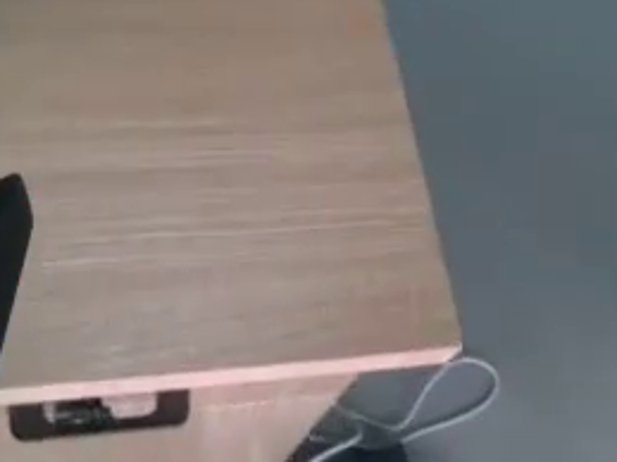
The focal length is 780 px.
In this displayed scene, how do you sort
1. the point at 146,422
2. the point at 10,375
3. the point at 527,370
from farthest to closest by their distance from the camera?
the point at 527,370, the point at 146,422, the point at 10,375

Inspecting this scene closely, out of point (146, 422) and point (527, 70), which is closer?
point (146, 422)

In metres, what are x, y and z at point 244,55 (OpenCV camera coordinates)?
(-0.040, -0.105, 0.464)

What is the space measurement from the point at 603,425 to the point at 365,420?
366 millimetres

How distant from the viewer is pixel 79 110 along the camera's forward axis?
43.0 centimetres

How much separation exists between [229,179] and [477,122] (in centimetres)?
97.4

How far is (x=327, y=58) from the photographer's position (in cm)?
47.4

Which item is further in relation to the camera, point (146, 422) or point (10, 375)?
point (146, 422)

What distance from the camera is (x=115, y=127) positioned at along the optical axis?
43.1 cm

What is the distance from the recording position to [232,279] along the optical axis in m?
0.411

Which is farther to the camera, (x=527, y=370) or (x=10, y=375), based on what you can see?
(x=527, y=370)

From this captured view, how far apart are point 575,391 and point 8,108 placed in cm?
100.3

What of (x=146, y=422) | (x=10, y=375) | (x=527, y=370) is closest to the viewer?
(x=10, y=375)

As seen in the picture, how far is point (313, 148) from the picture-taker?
449 millimetres

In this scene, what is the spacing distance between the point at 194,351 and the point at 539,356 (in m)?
0.915

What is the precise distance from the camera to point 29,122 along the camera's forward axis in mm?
422

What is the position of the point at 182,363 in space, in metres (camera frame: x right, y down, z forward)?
(-0.065, 0.066, 0.389)

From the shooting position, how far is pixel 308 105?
0.458 meters

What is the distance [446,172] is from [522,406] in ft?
1.269

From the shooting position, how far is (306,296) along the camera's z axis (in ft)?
1.362

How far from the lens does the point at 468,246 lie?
124.8cm

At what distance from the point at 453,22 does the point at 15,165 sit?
112.6 centimetres

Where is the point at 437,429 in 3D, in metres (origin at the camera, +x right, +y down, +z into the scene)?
(0.181, 0.286, 1.130)
